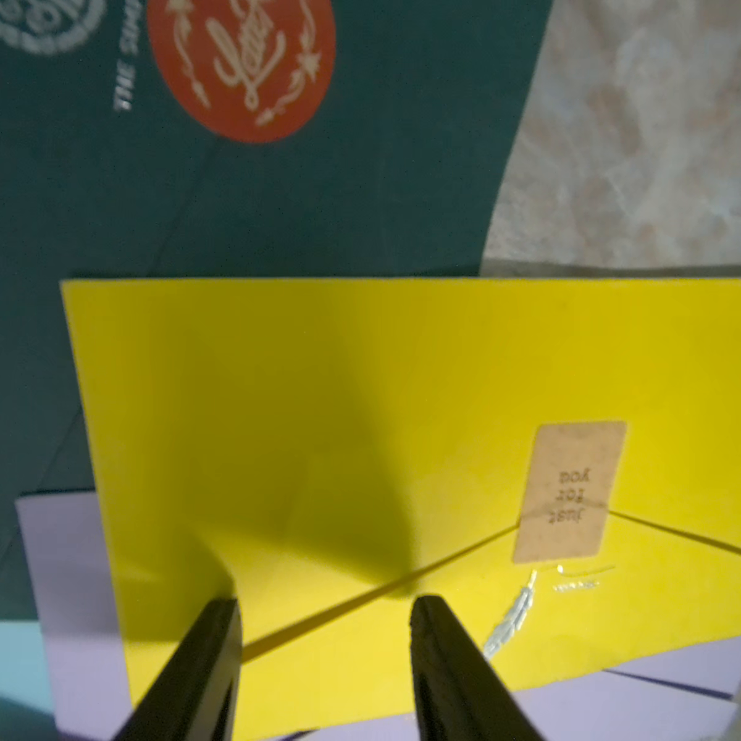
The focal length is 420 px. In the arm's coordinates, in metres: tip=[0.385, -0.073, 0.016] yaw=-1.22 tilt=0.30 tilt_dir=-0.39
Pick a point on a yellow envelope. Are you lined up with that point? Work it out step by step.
Yellow envelope: pixel (315, 423)
Spot straight below the gripper: (322, 596)
Error right in the picture ≈ -0.002 m
Error up in the picture ≈ 0.041 m
Picture right, in the arm's axes = (cos(yaw), sin(yaw)) = (cos(-1.22), sin(-1.22)) = (0.344, -0.939)
Picture up, in the arm's axes = (-sin(yaw), cos(yaw)) = (0.939, 0.344)
Move = error right * picture right + error up * picture up = -0.002 * (0.344, -0.939) + 0.041 * (0.939, 0.344) = (0.038, 0.016) m
Goal = tip + move = (0.385, -0.073) + (0.038, 0.016) = (0.423, -0.057) m
Distance to move = sqrt(0.038^2 + 0.016^2) = 0.041 m
Lined up (within 0.02 m)? 0.041 >= 0.02, so no
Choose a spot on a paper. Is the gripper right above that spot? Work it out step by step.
Paper: pixel (578, 451)
Spot straight below the gripper: (322, 596)
Error right in the picture ≈ 0.062 m
Error up in the picture ≈ 0.030 m
Picture right, in the arm's axes = (cos(yaw), sin(yaw)) = (cos(-1.22), sin(-1.22)) = (0.344, -0.939)
Picture up, in the arm's axes = (-sin(yaw), cos(yaw)) = (0.939, 0.344)
Move = error right * picture right + error up * picture up = 0.062 * (0.344, -0.939) + 0.030 * (0.939, 0.344) = (0.049, -0.048) m
Goal = tip + move = (0.385, -0.073) + (0.049, -0.048) = (0.434, -0.121) m
Distance to move = sqrt(0.049^2 + (-0.048)^2) = 0.069 m
Lined up (within 0.02 m)? 0.069 >= 0.02, so no
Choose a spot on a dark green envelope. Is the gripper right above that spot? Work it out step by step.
Dark green envelope: pixel (14, 189)
Spot straight below the gripper: (322, 596)
Error right in the picture ≈ -0.054 m
Error up in the picture ≈ 0.083 m
Picture right, in the arm's axes = (cos(yaw), sin(yaw)) = (cos(-1.22), sin(-1.22)) = (0.344, -0.939)
Picture up, in the arm's axes = (-sin(yaw), cos(yaw)) = (0.939, 0.344)
Move = error right * picture right + error up * picture up = -0.054 * (0.344, -0.939) + 0.083 * (0.939, 0.344) = (0.059, 0.079) m
Goal = tip + move = (0.385, -0.073) + (0.059, 0.079) = (0.444, 0.006) m
Distance to move = sqrt(0.059^2 + 0.079^2) = 0.099 m
Lined up (within 0.02 m)? 0.099 >= 0.02, so no
